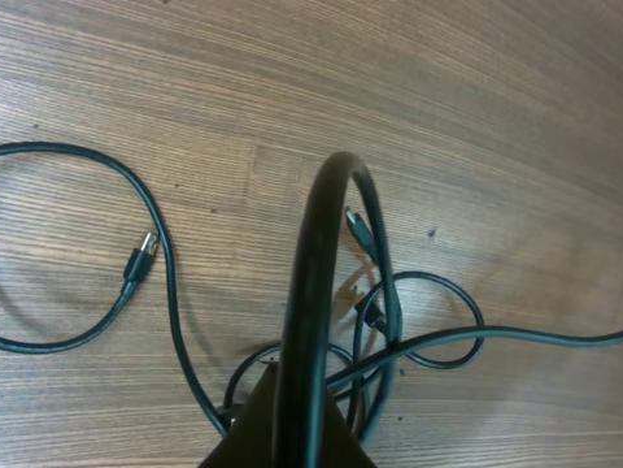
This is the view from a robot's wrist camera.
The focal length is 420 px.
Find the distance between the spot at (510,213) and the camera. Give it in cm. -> 41.2 cm
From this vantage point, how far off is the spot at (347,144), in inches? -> 12.8 in
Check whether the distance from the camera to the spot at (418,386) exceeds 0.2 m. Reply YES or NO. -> YES
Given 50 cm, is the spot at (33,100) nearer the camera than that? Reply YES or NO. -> YES
